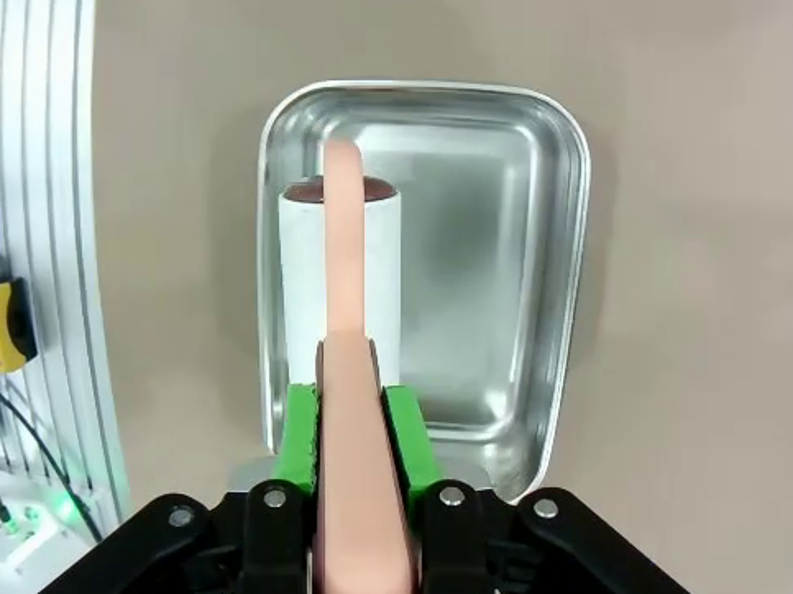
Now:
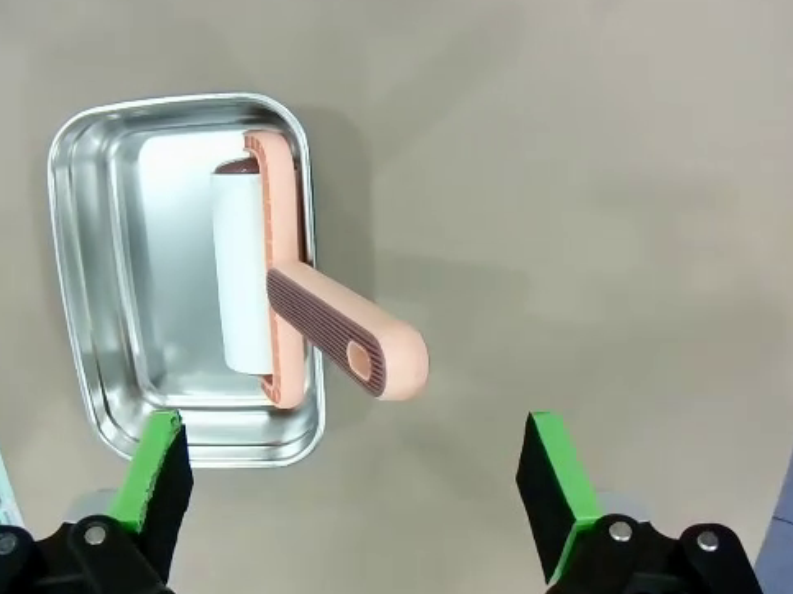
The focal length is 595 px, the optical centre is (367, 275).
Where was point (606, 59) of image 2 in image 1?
out of view
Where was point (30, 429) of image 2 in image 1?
[167, 433]
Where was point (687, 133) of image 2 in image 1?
out of view
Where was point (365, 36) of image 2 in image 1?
[625, 44]
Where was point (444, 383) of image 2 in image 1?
[649, 428]
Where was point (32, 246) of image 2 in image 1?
[203, 230]
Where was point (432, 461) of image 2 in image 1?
[617, 509]
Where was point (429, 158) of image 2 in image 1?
[677, 186]
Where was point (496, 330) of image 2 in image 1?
[711, 377]
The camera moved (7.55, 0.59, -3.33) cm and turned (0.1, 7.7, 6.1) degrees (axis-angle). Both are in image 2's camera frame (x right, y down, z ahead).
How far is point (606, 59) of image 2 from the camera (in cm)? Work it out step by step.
Same point in image 1: out of view, so can't triangulate
Depth by eye ≈ 29.5 cm
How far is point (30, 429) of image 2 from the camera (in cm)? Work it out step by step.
Same point in image 1: (167, 433)
Lens distortion: too large to triangulate
Depth by eye ≈ 35.1 cm
